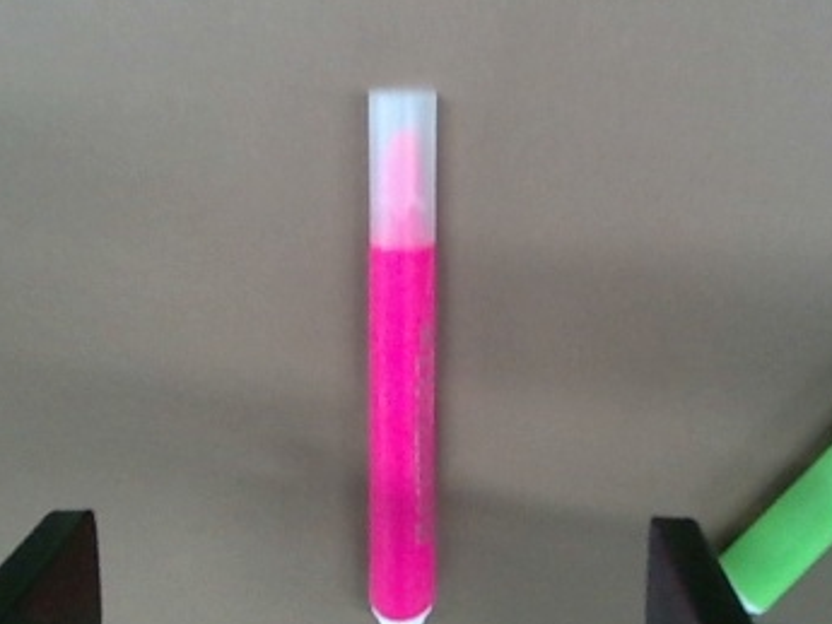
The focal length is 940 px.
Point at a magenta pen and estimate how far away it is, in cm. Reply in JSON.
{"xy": [403, 114], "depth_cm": 21.1}
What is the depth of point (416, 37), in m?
0.216
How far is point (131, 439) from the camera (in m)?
0.233
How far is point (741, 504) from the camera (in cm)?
23.0
